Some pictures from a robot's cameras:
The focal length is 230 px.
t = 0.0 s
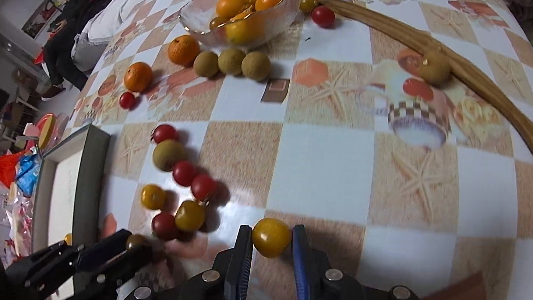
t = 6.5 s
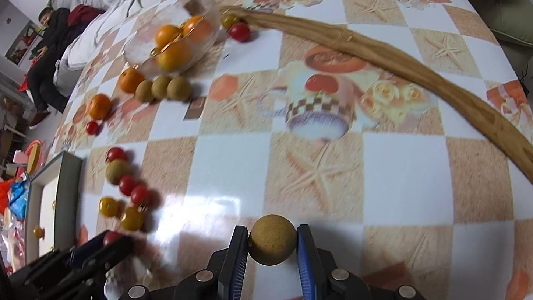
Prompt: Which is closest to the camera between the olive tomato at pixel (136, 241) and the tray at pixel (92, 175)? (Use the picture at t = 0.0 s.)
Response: olive tomato

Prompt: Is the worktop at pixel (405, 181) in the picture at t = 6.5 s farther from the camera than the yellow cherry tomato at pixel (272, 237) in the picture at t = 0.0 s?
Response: yes

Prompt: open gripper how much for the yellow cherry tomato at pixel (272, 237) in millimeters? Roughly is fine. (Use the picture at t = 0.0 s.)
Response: 21

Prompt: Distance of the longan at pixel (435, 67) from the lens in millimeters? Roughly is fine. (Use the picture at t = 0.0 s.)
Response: 120

